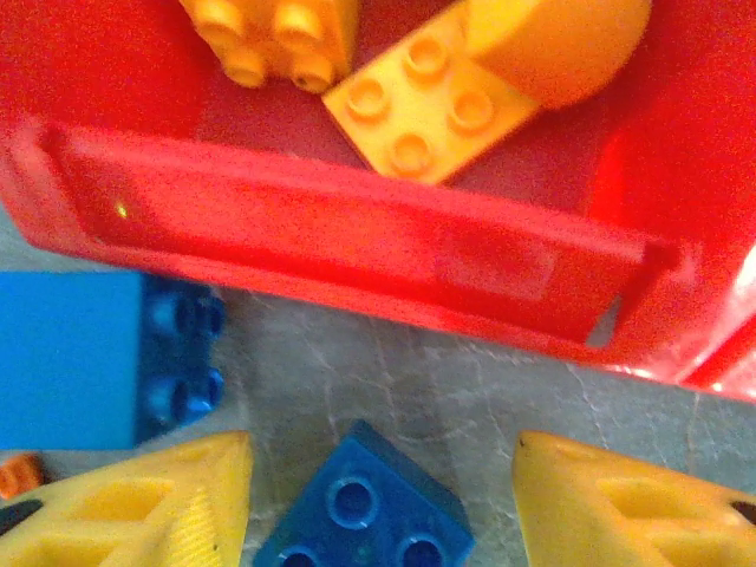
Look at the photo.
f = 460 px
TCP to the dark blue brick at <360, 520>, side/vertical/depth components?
Left: 0.004m, down: 0.003m, back: 0.013m.

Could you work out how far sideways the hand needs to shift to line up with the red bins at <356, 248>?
Left: 0.005m.

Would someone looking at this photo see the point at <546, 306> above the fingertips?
Yes.

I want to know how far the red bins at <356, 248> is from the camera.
0.073m.

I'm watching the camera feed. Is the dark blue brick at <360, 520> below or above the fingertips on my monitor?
Below.

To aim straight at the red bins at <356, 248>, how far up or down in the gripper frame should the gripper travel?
Up: 0.045m.

